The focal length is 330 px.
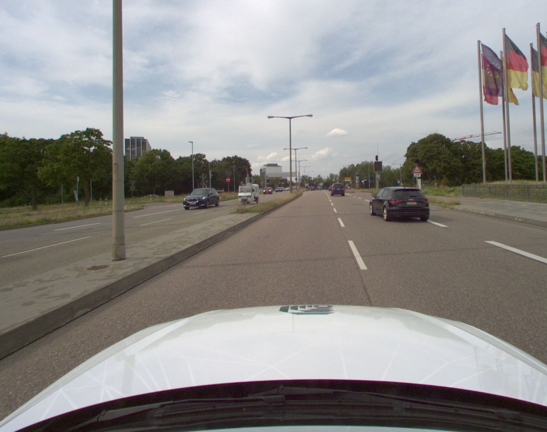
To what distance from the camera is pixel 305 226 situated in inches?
470

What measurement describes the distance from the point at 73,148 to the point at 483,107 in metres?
52.3

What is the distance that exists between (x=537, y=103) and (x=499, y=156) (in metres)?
38.8

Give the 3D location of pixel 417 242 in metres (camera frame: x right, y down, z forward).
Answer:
(3.75, 0.68, 8.20)

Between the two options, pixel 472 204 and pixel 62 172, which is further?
pixel 62 172

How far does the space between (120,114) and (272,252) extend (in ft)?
13.3

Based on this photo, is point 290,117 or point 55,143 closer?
point 290,117

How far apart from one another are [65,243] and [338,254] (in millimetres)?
8318

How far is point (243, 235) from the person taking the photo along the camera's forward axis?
33.3 ft

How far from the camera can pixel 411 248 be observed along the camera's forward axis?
7.41 metres

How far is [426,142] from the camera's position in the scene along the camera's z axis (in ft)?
215

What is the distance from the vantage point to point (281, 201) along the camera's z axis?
24.3m

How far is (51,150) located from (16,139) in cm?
1238

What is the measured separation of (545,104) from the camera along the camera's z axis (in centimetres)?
3402

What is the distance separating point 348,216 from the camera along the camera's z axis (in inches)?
605

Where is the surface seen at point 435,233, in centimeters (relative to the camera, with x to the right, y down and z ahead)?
(502, 52, 971)

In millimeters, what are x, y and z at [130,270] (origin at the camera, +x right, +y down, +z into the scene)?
(-2191, 813, 5454)

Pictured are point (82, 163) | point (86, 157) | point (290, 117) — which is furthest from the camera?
point (86, 157)

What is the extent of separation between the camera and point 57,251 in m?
9.10

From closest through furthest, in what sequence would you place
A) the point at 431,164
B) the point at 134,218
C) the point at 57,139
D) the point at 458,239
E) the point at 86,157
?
the point at 458,239, the point at 134,218, the point at 86,157, the point at 57,139, the point at 431,164

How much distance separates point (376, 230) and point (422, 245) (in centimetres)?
277

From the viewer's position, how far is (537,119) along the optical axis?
39197 mm

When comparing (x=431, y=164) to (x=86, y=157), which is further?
(x=431, y=164)
